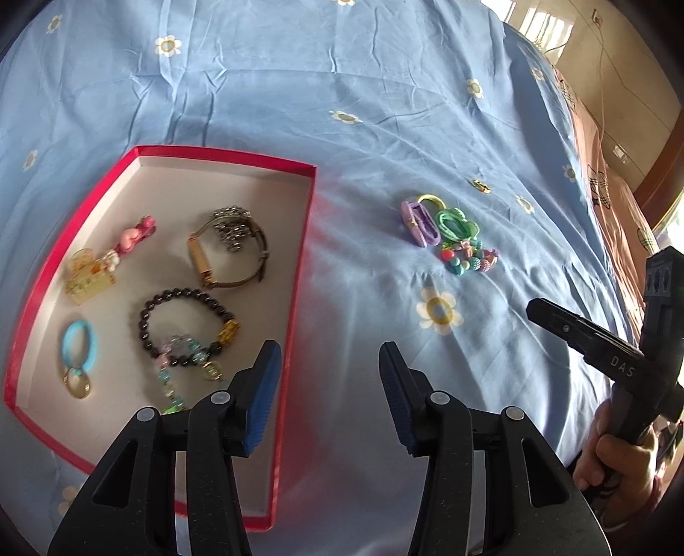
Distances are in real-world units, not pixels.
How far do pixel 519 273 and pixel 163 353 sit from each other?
0.352 metres

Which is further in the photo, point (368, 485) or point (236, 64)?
point (236, 64)

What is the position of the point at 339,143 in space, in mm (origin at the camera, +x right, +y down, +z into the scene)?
(11, -169, 291)

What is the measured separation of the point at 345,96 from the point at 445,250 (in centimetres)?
30.7

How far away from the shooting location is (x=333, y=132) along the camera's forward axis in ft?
0.999

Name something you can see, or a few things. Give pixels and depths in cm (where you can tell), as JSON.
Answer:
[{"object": "yellow clip", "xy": [89, 278]}, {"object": "watch", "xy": [231, 252], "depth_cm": 19.6}, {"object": "dark bead bracelet", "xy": [187, 329]}, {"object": "blue hair tie", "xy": [79, 344]}, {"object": "pink clip", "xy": [132, 238], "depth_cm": 16.8}, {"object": "small gold ring", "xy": [480, 185]}]

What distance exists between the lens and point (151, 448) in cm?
5.0

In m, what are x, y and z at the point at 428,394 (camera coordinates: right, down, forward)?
(0.033, 0.037, 0.077)

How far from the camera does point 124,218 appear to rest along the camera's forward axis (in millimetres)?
186

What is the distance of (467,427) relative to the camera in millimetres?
60

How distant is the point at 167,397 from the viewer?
0.129 meters

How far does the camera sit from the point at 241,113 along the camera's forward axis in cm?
29.9

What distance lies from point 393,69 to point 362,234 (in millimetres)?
379

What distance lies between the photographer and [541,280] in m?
0.254

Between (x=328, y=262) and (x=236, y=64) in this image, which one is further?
(x=236, y=64)

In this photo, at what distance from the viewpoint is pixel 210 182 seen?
231 mm

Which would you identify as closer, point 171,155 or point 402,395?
point 402,395

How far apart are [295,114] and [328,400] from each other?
35.1 cm
